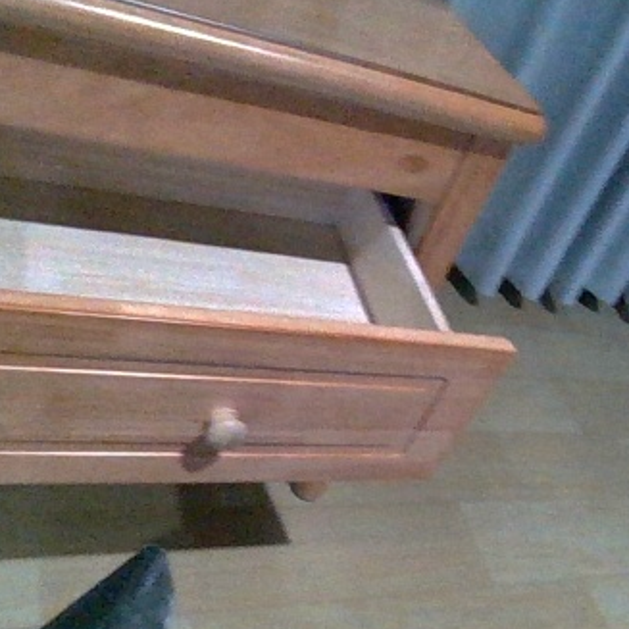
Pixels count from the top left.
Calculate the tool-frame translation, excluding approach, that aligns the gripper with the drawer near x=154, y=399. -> 14.0 cm left and 14.4 cm down
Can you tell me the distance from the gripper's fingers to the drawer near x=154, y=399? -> about 37.4 cm
